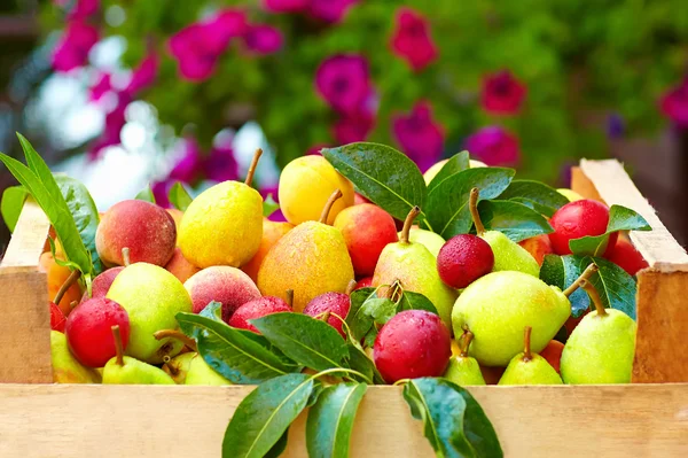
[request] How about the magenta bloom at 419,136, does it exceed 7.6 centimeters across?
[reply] No.
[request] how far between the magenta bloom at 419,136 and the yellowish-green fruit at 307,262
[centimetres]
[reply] 65.7 centimeters.
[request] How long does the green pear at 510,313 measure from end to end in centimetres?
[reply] 8.8 centimeters.
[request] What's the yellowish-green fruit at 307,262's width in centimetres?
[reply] 6.2 centimeters.
